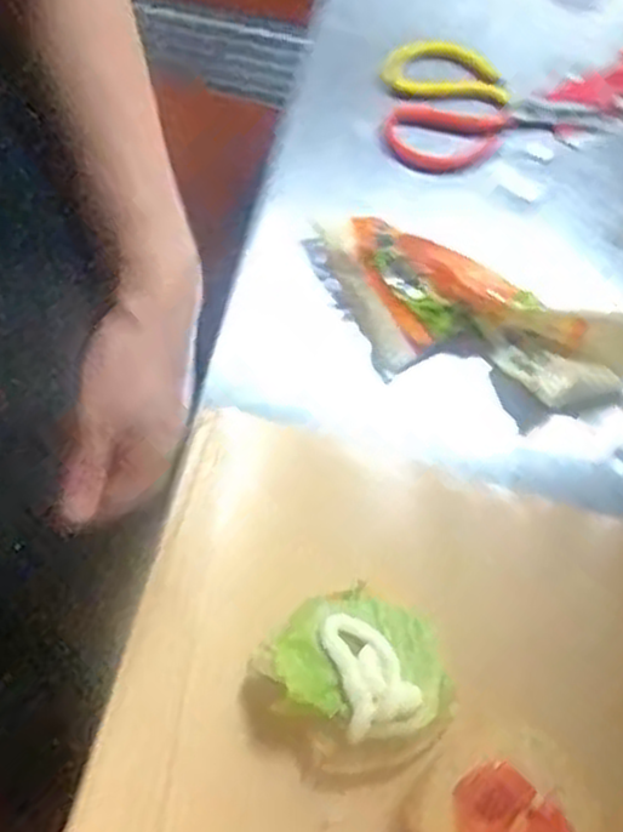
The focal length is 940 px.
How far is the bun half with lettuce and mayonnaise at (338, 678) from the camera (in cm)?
56.7
